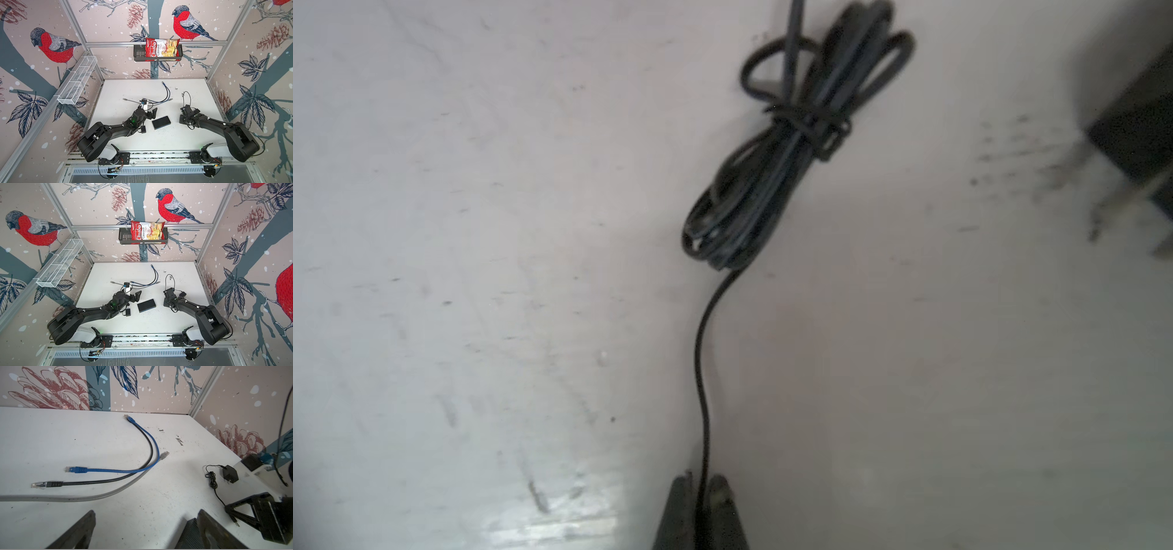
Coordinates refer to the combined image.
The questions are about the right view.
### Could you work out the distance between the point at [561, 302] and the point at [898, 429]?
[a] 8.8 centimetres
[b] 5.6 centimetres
a

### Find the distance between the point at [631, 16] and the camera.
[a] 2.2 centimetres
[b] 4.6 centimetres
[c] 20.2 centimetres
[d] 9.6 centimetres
d

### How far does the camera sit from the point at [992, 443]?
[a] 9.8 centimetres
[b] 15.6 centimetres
a

